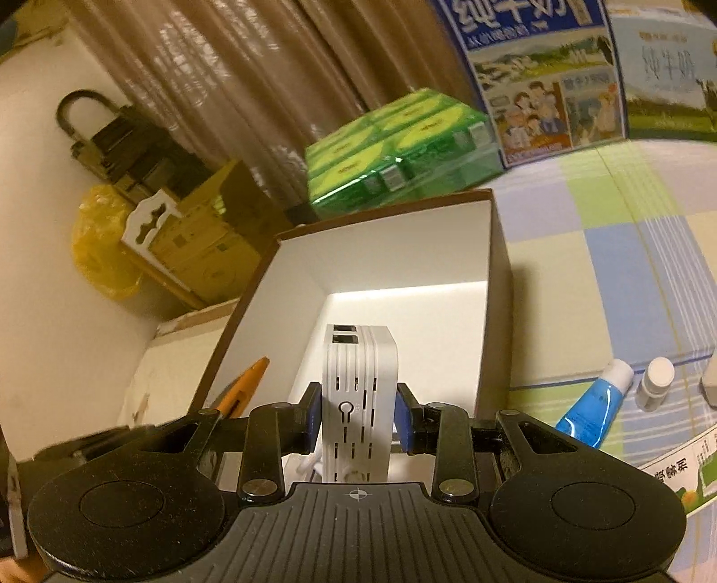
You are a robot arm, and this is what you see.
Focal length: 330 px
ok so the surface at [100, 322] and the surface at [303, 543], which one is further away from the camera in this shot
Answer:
The surface at [100, 322]
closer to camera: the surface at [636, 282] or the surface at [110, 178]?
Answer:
The surface at [636, 282]
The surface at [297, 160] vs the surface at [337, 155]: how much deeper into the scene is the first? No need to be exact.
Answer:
105 cm
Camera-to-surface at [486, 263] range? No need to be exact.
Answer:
32 cm
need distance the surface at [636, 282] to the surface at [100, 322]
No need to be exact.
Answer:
165 cm
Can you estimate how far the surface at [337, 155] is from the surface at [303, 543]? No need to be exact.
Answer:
51 cm
